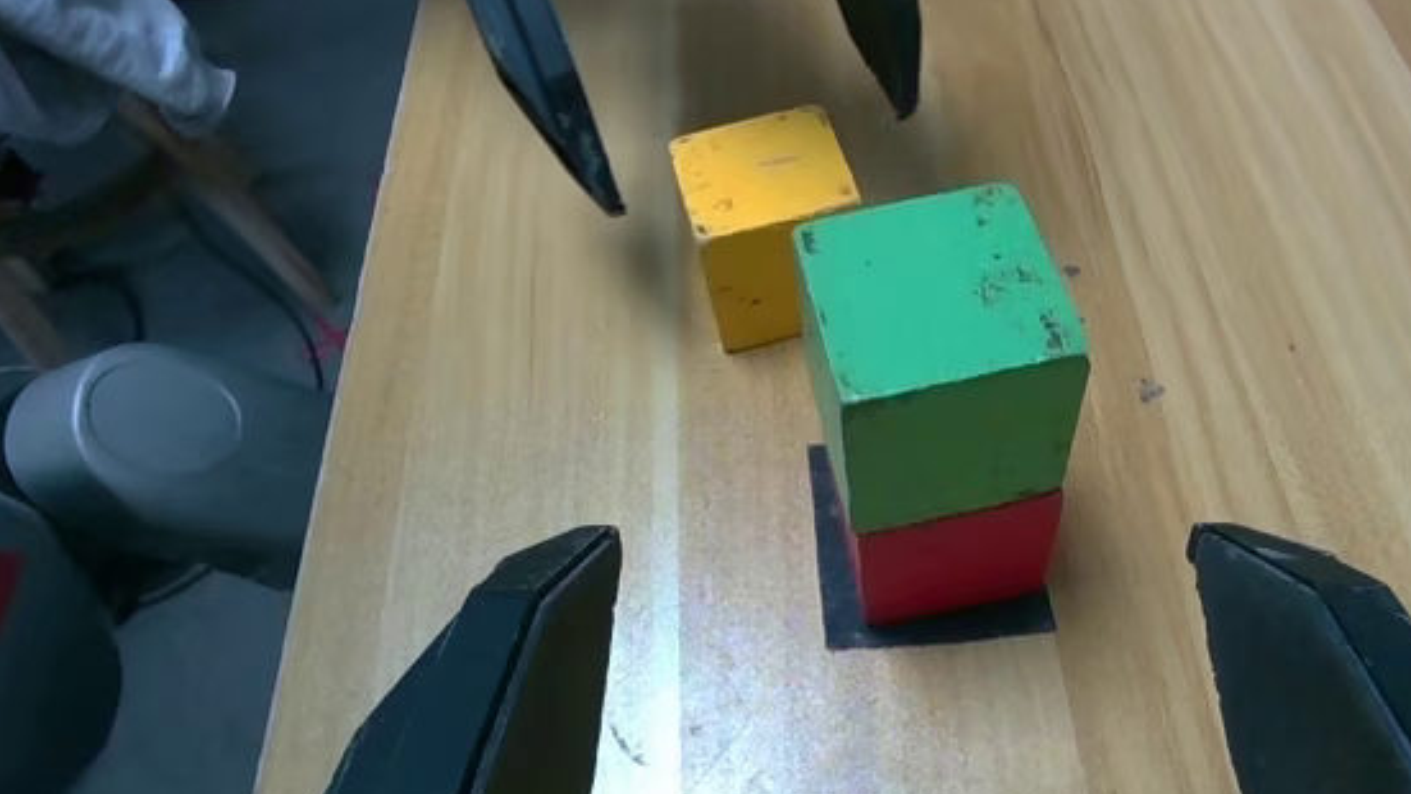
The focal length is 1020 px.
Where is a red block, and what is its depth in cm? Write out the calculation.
Position in the image: (930, 567)
Edges: (858, 579), (1054, 540)
Span in pixels = sqrt((1054 - 858)^2 + (579 - 540)^2) = 200 px
Actual span ≈ 4.0 cm
Depth = focal length * actual span / span in pixels = 1020 * 4.0 / 200 = 20.4 cm
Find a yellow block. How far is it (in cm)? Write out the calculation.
Position in the image: (766, 175)
Edges: (701, 246), (859, 203)
Span in pixels = sqrt((859 - 701)^2 + (246 - 203)^2) = 164 px
Actual span ≈ 3.8 cm
Depth = focal length * actual span / span in pixels = 1020 * 3.8 / 164 = 23.6 cm
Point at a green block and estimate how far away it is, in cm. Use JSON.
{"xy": [943, 329], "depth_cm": 15.8}
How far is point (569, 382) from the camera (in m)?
0.258
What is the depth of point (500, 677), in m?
0.091
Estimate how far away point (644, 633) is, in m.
0.220
